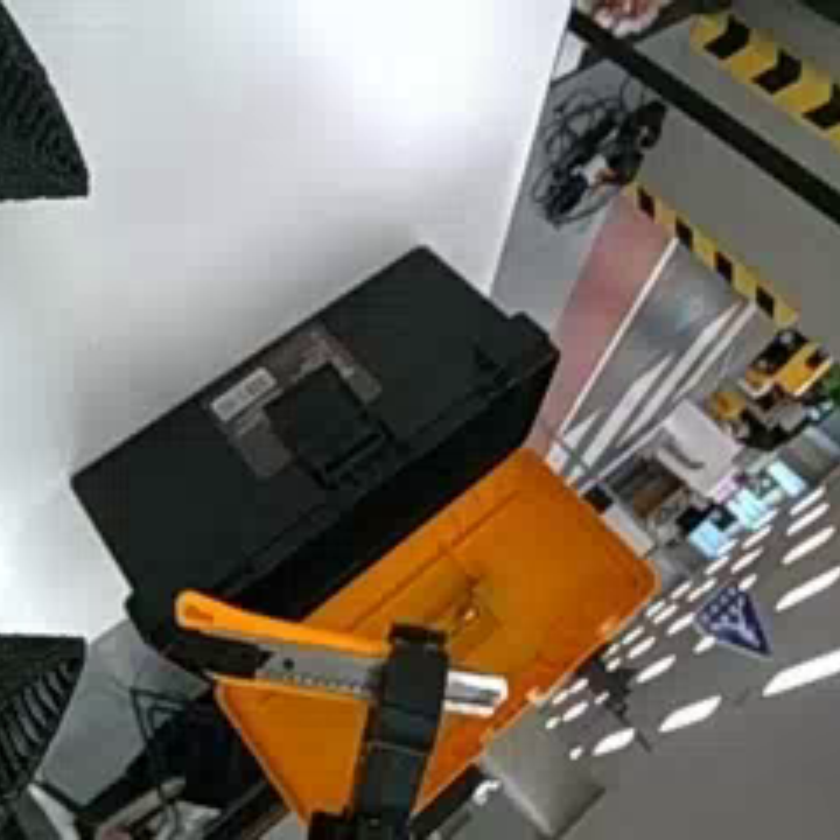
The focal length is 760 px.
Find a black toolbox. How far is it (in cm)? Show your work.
Position in the image: (292, 470)
Edge pixels: (133, 583), (529, 319)
Size in the image = √((529 − 133)² + (583 − 319)²) = 476 px
True size ≈ 33.4 cm
Depth = focal length × true size / size in the image = 760 × 33.4 / 476 = 53.3 cm
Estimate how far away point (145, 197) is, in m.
0.398
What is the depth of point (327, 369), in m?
0.551
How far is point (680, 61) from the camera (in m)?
2.372
